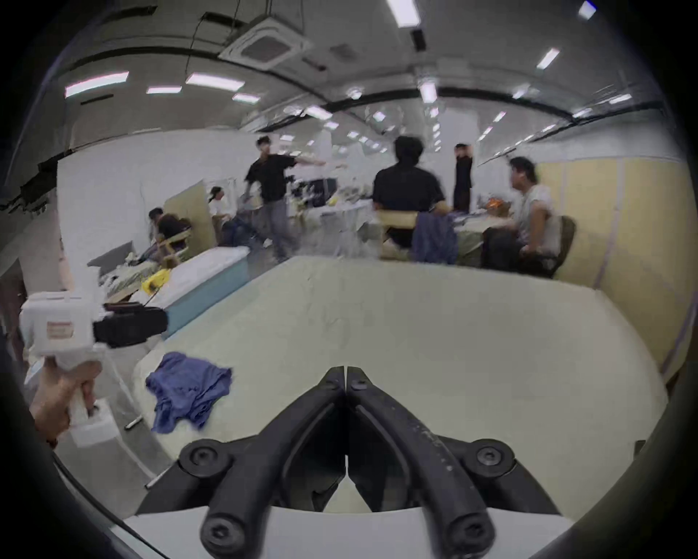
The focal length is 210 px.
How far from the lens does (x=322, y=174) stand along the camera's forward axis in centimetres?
715.4

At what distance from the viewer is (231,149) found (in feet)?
13.767

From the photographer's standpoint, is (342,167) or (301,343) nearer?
(301,343)

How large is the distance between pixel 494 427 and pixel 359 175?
25.239 ft

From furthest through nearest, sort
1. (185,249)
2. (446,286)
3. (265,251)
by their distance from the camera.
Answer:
(265,251) → (185,249) → (446,286)

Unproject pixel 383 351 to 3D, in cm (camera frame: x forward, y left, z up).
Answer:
(54.0, -9.3, -19.5)

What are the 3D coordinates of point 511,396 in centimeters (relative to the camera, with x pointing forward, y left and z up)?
(33.3, -38.0, -27.2)

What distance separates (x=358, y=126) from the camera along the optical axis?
19.602 feet

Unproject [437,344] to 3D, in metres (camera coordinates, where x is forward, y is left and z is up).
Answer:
(0.534, -0.249, -0.183)

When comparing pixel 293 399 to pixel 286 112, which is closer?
pixel 293 399

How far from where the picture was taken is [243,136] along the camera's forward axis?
445.5 cm

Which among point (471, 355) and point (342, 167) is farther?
point (342, 167)

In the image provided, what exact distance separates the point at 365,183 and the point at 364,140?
63.21 inches

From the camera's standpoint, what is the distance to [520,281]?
0.791 meters

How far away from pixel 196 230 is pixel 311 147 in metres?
5.821

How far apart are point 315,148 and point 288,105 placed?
2025mm

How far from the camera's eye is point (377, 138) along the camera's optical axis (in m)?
6.010

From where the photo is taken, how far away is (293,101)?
5.316 metres

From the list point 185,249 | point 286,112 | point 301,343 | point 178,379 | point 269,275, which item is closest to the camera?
point 178,379

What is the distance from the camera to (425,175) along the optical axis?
49.31 inches

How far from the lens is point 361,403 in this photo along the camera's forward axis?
0.074m

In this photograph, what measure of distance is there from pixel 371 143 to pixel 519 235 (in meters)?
6.721

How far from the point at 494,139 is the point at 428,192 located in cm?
669.2
